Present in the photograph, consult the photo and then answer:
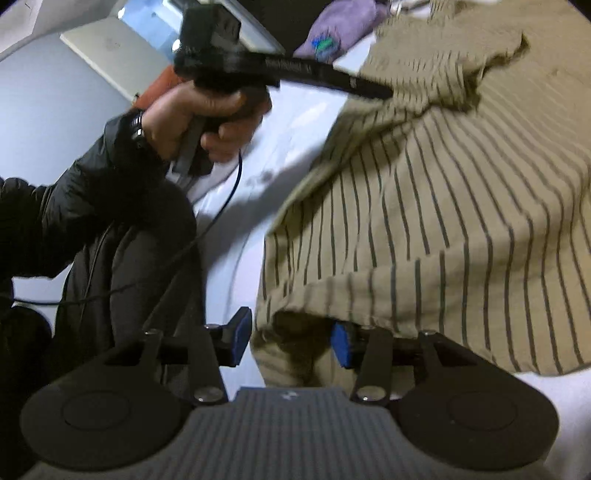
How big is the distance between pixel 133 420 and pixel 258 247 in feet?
0.813

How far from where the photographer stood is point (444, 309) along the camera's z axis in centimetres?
11.6

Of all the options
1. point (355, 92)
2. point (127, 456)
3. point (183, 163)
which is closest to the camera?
point (127, 456)

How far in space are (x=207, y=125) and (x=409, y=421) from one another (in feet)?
0.853

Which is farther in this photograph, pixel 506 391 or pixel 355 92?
pixel 355 92

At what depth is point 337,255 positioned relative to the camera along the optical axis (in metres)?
0.189

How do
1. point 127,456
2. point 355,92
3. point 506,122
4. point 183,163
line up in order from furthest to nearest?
point 183,163 > point 355,92 > point 506,122 > point 127,456

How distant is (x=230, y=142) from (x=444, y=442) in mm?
256

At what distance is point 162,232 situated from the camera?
0.298 m

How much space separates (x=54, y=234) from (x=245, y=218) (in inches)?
10.73

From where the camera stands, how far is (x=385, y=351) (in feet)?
0.252

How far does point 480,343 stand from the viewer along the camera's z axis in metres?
0.102

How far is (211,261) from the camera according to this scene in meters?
0.344

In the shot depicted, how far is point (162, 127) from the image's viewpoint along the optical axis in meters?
0.232

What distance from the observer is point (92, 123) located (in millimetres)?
1487

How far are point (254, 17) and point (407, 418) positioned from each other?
262.0 cm

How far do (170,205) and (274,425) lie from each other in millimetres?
335

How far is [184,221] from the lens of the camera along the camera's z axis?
334 mm

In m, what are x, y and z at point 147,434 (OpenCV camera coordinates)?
(-0.028, 0.036, 0.040)

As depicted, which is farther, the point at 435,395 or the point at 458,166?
the point at 458,166

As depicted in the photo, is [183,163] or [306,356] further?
[183,163]

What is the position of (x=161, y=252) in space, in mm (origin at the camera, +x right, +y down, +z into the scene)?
(-144, 3, 284)

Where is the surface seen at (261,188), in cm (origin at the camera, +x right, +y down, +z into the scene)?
(-4.1, -8.2, 36.7)
